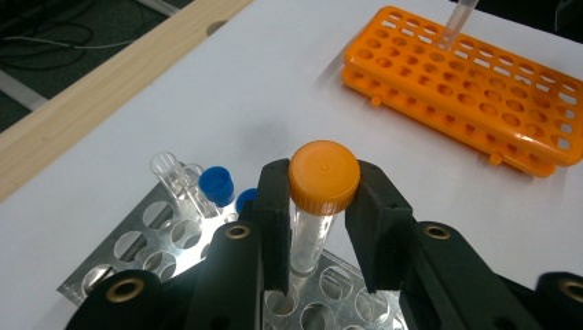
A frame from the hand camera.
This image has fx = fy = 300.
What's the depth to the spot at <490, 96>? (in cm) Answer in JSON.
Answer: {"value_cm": 30.8}
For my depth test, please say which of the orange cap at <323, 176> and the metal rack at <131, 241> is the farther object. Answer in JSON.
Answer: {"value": "metal rack"}
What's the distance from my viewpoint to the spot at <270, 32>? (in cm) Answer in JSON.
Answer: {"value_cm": 40.8}
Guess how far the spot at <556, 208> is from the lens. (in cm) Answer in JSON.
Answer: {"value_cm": 29.2}
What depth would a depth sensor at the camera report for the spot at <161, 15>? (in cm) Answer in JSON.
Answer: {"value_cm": 147.3}
